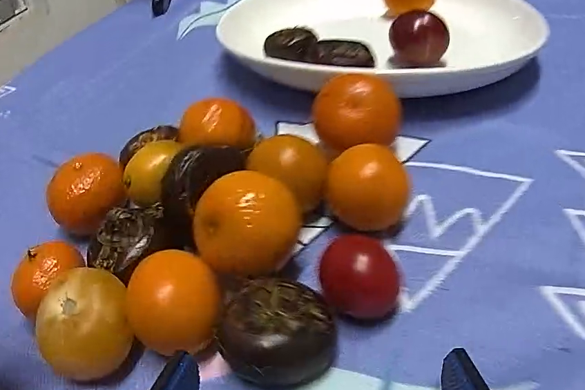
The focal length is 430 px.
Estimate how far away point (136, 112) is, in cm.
28.4
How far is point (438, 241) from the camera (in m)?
0.18
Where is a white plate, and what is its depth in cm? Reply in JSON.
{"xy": [497, 33], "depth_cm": 29.8}
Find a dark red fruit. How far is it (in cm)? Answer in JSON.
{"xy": [359, 276], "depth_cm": 14.4}
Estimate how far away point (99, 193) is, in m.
0.18
